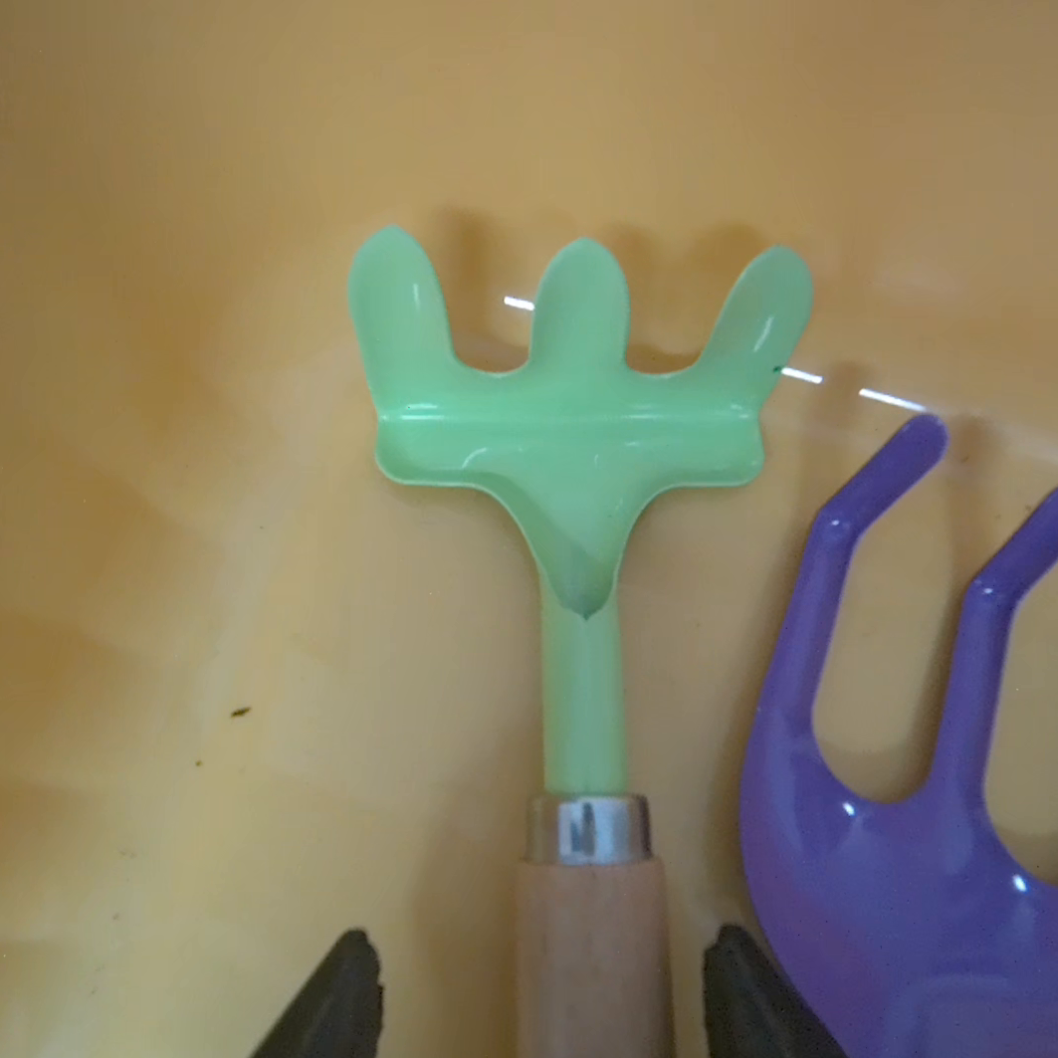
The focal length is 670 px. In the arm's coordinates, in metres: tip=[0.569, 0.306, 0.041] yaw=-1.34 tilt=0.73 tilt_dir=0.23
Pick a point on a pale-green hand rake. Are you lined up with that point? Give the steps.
Pale-green hand rake: pixel (566, 422)
Spot straight below the gripper: (553, 969)
Error right in the image ≈ 0.001 m
Error up in the image ≈ 0.080 m
Image right, in the arm's axes = (cos(yaw), sin(yaw)) = (cos(-1.34), sin(-1.34)) = (0.229, -0.973)
Image up, in the arm's axes = (-sin(yaw), cos(yaw)) = (0.973, 0.229)
Move = error right × image right + error up × image up = 0.001 × (0.229, -0.973) + 0.080 × (0.973, 0.229) = (0.078, 0.017) m
New position = tip + move = (0.569, 0.306) + (0.078, 0.017) = (0.647, 0.323) m
Length of the move = √(0.078² + 0.017²) = 0.080 m
Lined up (within 0.02 m)? 0.080 ≥ 0.02, so no
